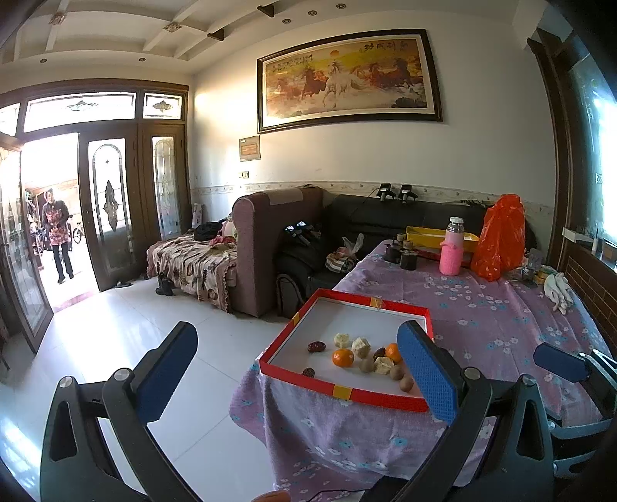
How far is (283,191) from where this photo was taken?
1762 millimetres

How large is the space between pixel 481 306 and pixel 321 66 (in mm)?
2462

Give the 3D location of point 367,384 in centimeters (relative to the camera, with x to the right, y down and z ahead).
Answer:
(10.5, 19.4, 30.2)

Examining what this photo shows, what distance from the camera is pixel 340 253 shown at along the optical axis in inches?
62.65

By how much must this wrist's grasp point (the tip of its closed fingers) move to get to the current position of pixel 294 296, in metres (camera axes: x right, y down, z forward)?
(-0.015, 0.283, 1.607)

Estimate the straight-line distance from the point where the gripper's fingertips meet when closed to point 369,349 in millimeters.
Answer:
284

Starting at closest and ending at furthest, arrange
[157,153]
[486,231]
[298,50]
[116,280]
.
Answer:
[486,231] → [298,50] → [116,280] → [157,153]

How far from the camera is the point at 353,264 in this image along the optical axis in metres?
1.599

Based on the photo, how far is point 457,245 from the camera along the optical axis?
0.629 metres

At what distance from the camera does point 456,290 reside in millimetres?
570

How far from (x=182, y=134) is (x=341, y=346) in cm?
363.6

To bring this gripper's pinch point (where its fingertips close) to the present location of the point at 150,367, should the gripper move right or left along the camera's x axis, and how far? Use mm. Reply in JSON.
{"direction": "left", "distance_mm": 55}

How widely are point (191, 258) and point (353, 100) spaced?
2083 mm

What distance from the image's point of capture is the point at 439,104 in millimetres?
1461

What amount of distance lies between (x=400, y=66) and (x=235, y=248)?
7.608 ft

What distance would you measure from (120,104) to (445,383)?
3567 millimetres

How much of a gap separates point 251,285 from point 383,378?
4.746 feet

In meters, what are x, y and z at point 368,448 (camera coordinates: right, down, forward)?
(0.114, 0.310, 0.270)

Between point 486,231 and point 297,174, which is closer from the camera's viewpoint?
point 486,231

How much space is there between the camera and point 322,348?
1.247 feet

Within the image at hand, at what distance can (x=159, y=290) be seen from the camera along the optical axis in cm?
215.9

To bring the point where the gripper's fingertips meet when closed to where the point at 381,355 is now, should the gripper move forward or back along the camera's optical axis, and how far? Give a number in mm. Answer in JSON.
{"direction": "forward", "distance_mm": 214}

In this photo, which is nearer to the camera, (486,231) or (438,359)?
(438,359)

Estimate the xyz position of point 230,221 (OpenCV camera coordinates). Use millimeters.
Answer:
(-729, -347, 2561)

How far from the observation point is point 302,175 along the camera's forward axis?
7.766 feet

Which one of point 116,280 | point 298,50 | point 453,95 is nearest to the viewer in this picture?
point 453,95

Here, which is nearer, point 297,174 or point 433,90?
point 433,90
